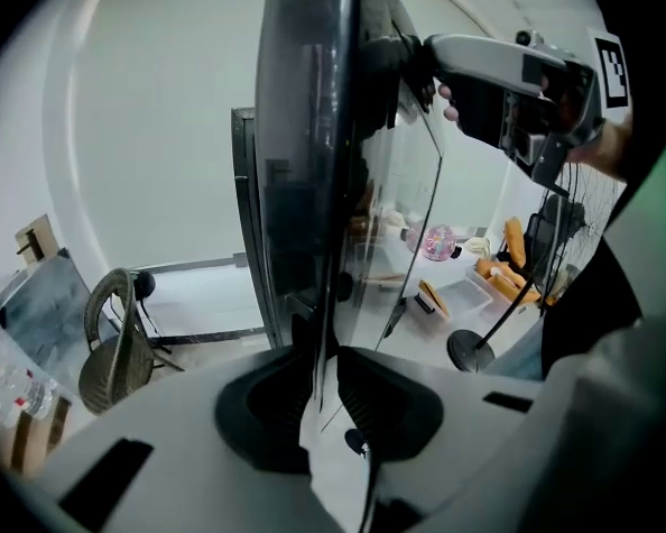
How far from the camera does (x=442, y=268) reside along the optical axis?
46.11 inches

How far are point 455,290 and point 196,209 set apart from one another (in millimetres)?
1985

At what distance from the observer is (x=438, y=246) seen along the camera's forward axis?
1099 millimetres

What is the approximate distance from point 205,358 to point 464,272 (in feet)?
6.928

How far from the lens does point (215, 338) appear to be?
2.718 ft

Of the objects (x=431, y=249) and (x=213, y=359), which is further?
(x=431, y=249)

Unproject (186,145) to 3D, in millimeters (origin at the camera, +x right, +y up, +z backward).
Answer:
(-620, 524, -484)

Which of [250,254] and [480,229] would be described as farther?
[480,229]

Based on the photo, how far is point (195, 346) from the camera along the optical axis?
780 millimetres

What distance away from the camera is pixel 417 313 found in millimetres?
1088

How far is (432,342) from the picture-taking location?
973mm

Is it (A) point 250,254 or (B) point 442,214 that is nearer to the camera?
(A) point 250,254

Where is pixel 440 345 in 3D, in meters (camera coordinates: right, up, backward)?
(0.711, -0.517, -0.961)

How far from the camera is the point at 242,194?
0.239 m

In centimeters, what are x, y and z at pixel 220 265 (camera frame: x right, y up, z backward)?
(-64.8, 0.7, -86.1)

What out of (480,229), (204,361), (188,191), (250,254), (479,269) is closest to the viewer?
(250,254)

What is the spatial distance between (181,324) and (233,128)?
3.295 ft

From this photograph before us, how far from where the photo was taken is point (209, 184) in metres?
0.616

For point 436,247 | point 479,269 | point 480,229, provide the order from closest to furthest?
point 436,247
point 479,269
point 480,229

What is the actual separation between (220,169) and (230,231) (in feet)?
1.011

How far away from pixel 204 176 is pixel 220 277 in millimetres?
512

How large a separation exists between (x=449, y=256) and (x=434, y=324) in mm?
567

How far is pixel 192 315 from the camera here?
69.8 centimetres
